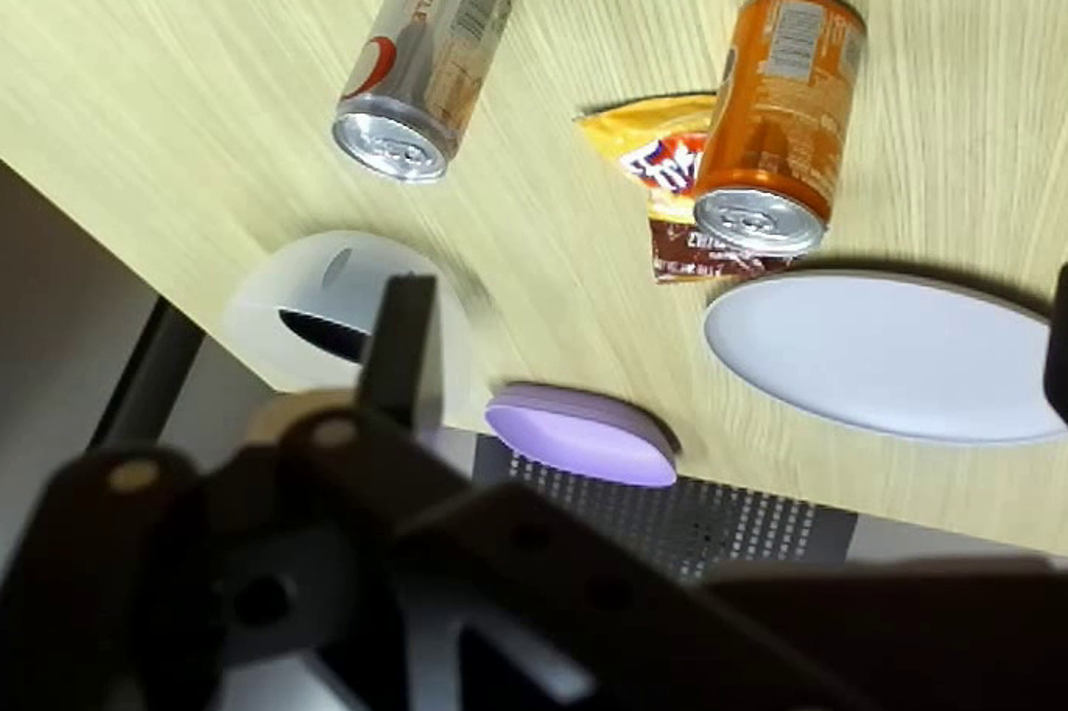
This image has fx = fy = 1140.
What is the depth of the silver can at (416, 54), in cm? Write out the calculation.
Real size ≈ 5.1 cm
Opposite edges: (370, 37), (483, 80)
Size in the image = √((483 - 370)² + (80 - 37)²) = 121 px
Distance = focal length · real size / size in the image = 1140 · 5.1 / 121 = 48.0 cm
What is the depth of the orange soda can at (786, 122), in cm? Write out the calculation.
Real size ≈ 5.2 cm
Opposite edges: (714, 107), (844, 134)
Size in the image = √((844 - 714)² + (134 - 107)²) = 133 px
Distance = focal length · real size / size in the image = 1140 · 5.2 / 133 = 44.6 cm
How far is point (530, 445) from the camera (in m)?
1.122
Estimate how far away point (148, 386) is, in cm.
193.5
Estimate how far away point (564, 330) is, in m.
0.884
